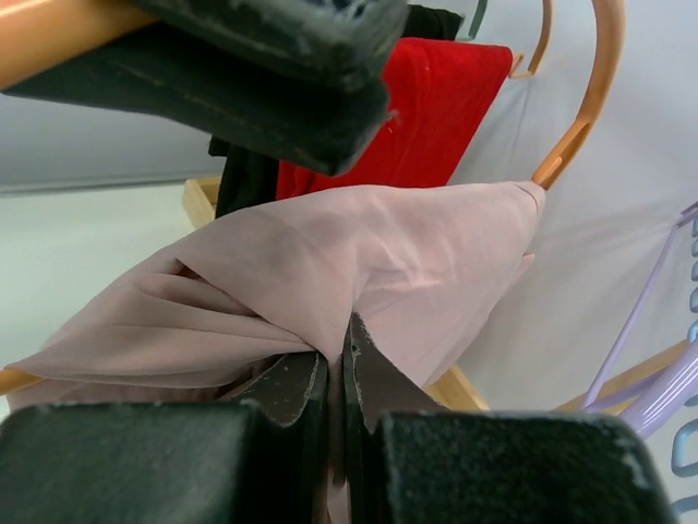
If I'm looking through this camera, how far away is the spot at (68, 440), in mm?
The camera is 32 millimeters from the spot at (68, 440).
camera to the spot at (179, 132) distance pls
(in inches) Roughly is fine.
It's 28 inches away.
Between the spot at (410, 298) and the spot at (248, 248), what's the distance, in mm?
They're about 69 millimeters apart.
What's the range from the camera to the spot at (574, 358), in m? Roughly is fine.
0.57 meters, roughly.
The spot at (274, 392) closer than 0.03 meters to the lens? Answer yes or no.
No.
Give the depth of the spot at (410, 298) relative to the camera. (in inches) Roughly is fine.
The spot at (410, 298) sits about 6 inches away.
